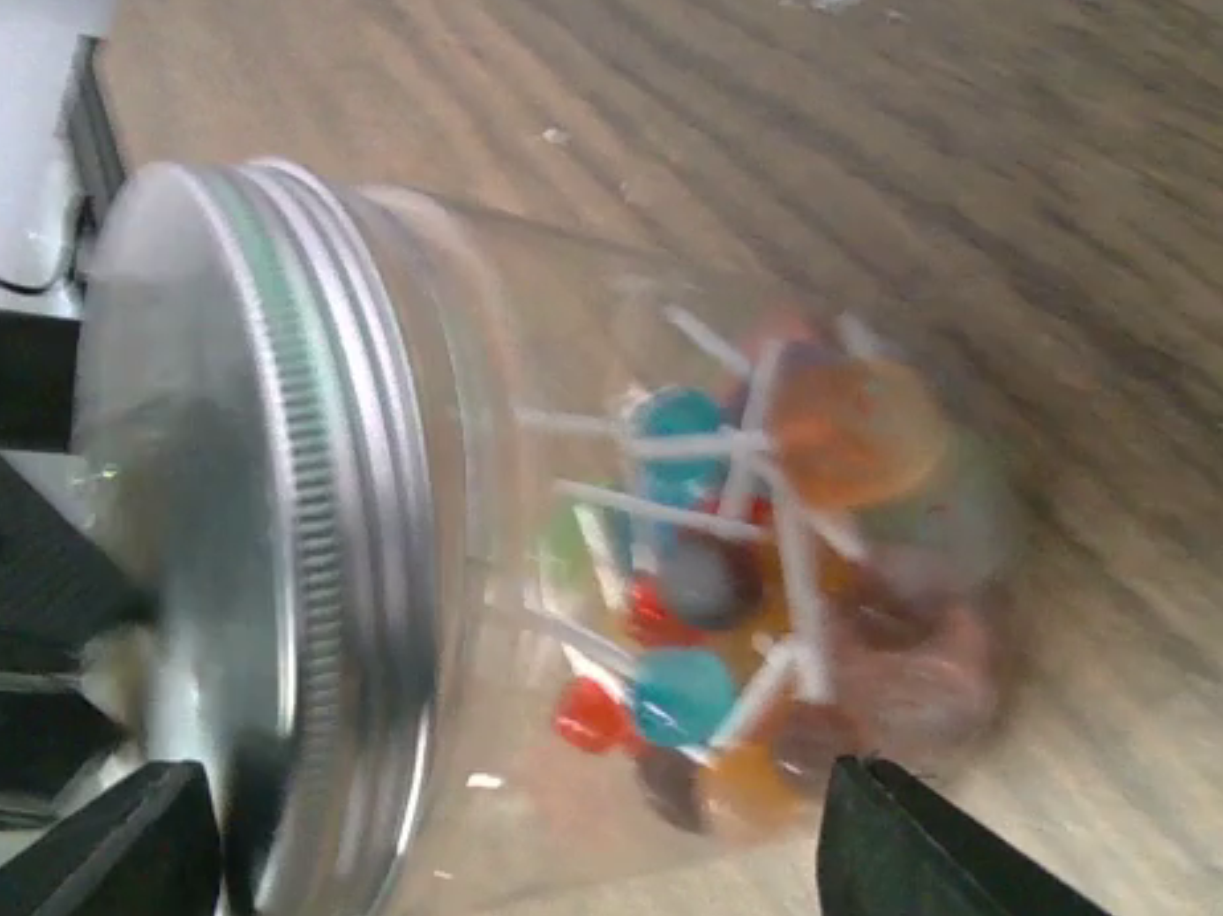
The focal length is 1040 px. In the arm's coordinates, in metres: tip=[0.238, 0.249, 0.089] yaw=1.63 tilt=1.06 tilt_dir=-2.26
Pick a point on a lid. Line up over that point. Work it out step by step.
Lid: at (210, 271)
Spot straight below the gripper: (686, 804)
Error right in the image: about -0.014 m
Error up in the image: about 0.051 m
Image right, in the arm's axes = (cos(yaw), sin(yaw)) = (cos(1.63), sin(1.63)) = (-0.059, 0.998)
Image up, in the arm's axes = (-sin(yaw), cos(yaw)) = (-0.998, -0.059)
Move = error right * image right + error up * image up = -0.014 * (-0.059, 0.998) + 0.051 * (-0.998, -0.059) = (-0.050, -0.017) m
Goal = tip + move = (0.238, 0.249) + (-0.050, -0.017) = (0.188, 0.232) m
Distance to move = sqrt((-0.050)^2 + (-0.017)^2) = 0.053 m
Lined up to begin with (within 0.02 m)? 0.053 >= 0.02, so no
